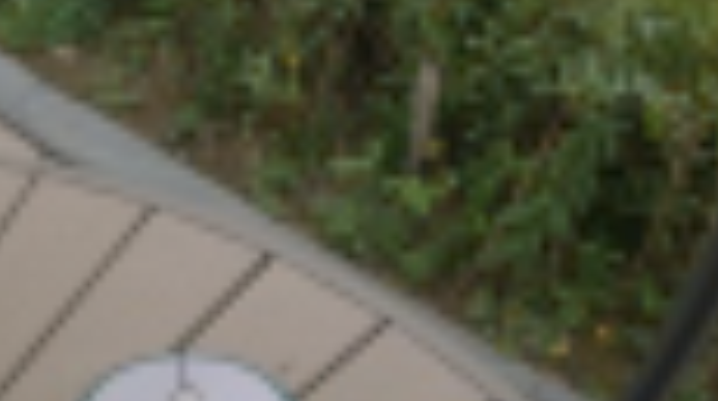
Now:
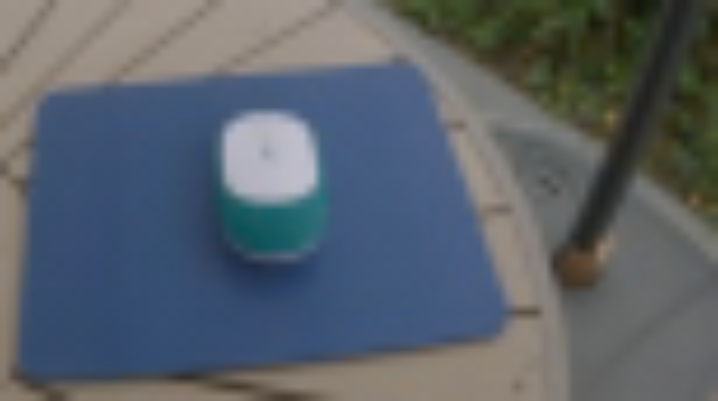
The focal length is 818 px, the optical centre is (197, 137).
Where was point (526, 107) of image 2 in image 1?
[474, 344]
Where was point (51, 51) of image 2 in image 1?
out of view
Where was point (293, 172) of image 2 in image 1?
out of view
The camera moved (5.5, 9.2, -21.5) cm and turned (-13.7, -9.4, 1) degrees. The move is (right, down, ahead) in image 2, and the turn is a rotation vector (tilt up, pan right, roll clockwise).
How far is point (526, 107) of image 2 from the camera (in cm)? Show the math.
Same point in image 1: (474, 344)
Lens distortion: too large to triangulate
Depth by eye ≈ 151.9 cm
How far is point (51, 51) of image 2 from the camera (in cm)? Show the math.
Same point in image 1: out of view, so can't triangulate
Depth by eye ≈ 56.9 cm
